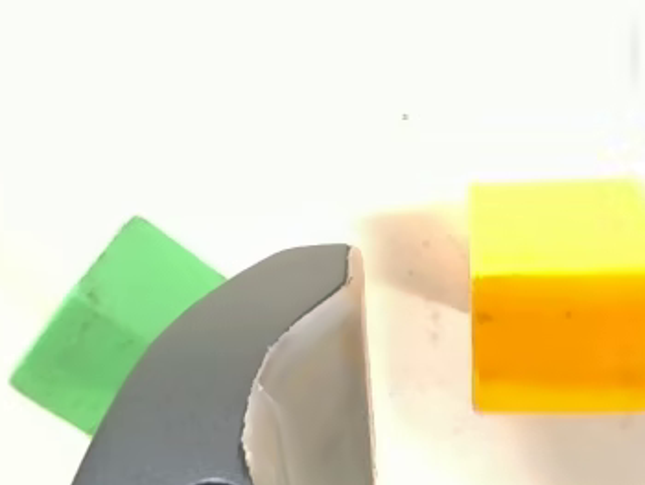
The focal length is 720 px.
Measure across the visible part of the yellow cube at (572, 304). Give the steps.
Actual size ≈ 5.4 cm
Edges: (570, 182), (574, 412)
Apparent size = √((574 - 570)² + (412 - 182)²) = 230 px
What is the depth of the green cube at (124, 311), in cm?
18.4
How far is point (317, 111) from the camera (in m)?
0.172
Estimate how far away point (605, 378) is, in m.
0.159
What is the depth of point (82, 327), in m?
0.168
